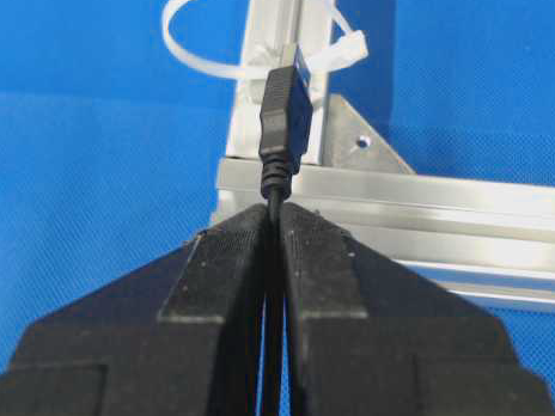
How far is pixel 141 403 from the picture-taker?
0.227ft

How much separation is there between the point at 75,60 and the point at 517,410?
0.834 feet

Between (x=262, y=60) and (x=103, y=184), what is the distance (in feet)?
0.23

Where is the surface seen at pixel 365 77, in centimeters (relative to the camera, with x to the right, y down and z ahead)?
(3.2, -4.8, 28.4)

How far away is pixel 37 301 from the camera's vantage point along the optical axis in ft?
0.82

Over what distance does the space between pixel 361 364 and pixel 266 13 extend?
0.665 feet

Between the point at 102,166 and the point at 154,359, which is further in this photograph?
the point at 102,166

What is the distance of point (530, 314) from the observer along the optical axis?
0.788ft

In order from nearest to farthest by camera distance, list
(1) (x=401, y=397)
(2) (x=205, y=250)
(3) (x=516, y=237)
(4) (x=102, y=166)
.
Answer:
1. (1) (x=401, y=397)
2. (2) (x=205, y=250)
3. (3) (x=516, y=237)
4. (4) (x=102, y=166)

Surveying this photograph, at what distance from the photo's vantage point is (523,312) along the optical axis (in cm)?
24.0

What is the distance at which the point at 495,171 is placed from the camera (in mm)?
266

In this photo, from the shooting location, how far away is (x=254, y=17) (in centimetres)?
26.0

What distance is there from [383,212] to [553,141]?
77mm

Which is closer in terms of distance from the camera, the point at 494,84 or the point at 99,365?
the point at 99,365

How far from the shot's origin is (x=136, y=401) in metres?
0.07

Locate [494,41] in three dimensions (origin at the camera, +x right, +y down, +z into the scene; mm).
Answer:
(81, -63, 290)

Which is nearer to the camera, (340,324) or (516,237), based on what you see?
(340,324)

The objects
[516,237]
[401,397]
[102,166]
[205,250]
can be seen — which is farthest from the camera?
[102,166]

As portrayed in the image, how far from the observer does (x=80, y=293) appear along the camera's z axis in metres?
0.25

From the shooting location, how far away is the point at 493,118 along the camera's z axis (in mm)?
275

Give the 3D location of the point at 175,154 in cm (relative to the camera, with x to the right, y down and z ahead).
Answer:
(-3.6, -1.9, 27.2)

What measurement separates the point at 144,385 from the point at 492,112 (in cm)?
22.8
